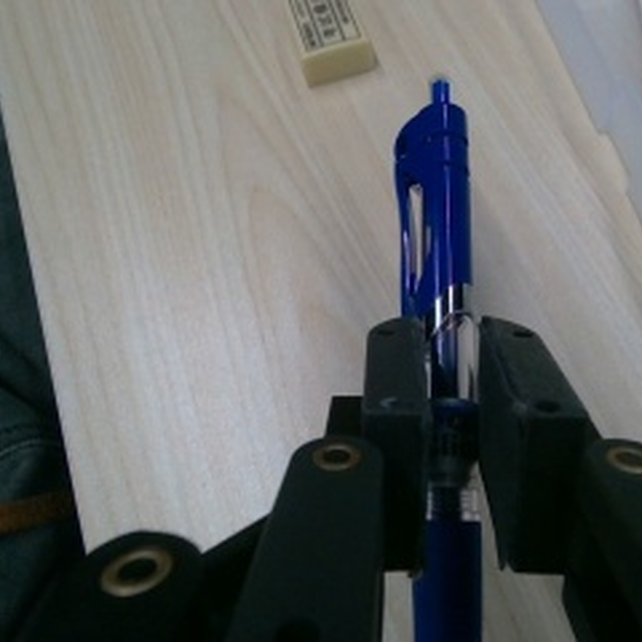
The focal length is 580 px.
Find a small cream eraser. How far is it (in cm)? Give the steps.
Pixel: (338, 49)
Edges: (300, 43), (361, 32)
Span in the image = √((361 − 300)² + (43 − 32)²) = 62 px
True span ≈ 1.9 cm
Distance = focal length × true span / span in the image = 580 × 1.9 / 62 = 17.8 cm
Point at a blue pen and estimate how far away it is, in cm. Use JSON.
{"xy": [432, 143], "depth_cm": 10.4}
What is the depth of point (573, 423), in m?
0.07
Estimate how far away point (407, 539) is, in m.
0.07
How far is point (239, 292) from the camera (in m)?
0.16
